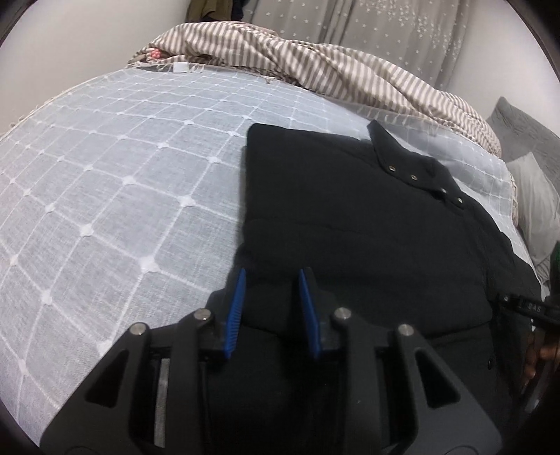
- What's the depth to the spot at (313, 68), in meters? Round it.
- about 0.51m
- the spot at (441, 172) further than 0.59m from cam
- no
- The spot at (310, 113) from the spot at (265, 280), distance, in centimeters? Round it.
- about 40cm
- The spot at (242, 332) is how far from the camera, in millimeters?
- about 101mm
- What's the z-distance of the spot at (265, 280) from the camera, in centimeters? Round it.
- about 12cm
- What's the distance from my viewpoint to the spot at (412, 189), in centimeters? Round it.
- about 26cm
